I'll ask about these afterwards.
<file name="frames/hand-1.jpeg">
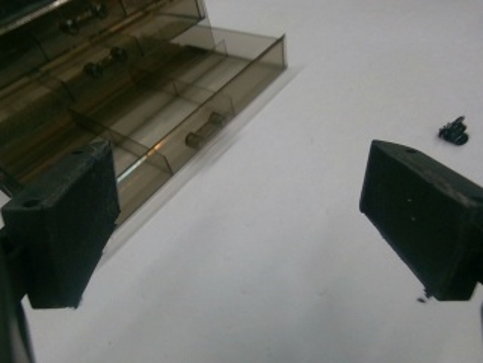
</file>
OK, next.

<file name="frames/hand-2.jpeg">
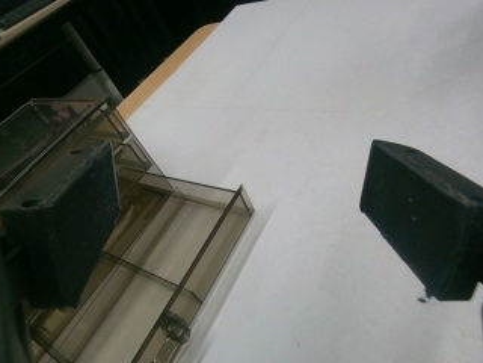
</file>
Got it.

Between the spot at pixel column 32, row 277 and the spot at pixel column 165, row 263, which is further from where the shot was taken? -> The spot at pixel column 165, row 263
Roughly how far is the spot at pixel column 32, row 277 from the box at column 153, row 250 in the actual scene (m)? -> 0.262 m
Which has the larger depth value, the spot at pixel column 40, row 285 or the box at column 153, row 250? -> The box at column 153, row 250
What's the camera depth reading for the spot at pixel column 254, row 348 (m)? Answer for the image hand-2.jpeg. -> 0.237 m
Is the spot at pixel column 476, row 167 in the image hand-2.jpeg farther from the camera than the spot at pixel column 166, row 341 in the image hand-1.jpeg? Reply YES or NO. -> YES
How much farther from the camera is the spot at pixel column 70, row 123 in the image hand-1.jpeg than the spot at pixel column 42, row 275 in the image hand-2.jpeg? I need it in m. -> 0.251 m
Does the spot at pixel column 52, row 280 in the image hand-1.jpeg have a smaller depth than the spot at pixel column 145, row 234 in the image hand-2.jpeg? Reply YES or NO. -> YES
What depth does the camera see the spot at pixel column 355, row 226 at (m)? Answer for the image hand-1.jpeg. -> 0.229 m
